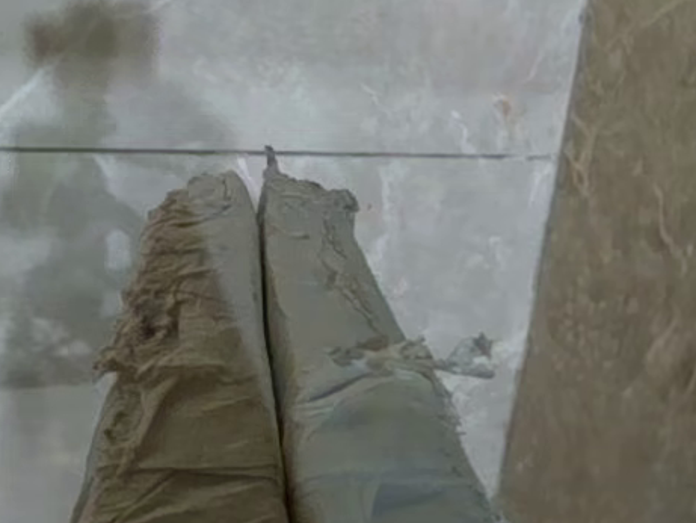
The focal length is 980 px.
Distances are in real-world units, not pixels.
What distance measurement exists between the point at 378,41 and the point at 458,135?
89 millimetres

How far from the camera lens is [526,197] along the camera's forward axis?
28.58 inches

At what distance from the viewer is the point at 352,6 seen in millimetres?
635

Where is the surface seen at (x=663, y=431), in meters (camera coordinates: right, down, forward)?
(0.185, 0.102, 0.625)

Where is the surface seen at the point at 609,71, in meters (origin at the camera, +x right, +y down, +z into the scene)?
(0.164, -0.122, 0.666)

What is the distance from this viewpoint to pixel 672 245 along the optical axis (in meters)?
0.61

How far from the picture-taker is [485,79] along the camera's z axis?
2.231ft

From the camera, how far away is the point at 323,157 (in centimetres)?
66.6

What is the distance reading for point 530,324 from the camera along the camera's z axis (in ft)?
2.52

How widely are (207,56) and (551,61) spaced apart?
0.23 meters

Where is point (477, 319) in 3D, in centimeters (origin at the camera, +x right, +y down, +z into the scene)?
(9.3, 4.3, 75.5)

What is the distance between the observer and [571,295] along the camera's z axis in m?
0.72

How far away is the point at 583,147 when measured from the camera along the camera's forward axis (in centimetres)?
69.8

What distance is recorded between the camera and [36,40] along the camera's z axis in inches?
22.88
